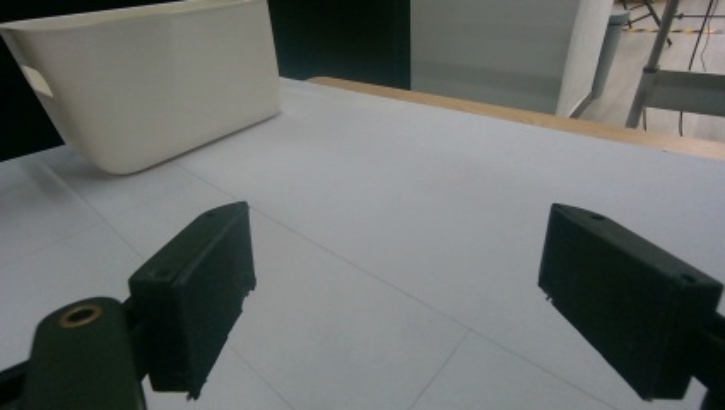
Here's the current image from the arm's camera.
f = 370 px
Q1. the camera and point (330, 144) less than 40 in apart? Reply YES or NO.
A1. YES

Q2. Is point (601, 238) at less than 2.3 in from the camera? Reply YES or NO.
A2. NO

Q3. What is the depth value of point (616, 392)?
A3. 6.8 in

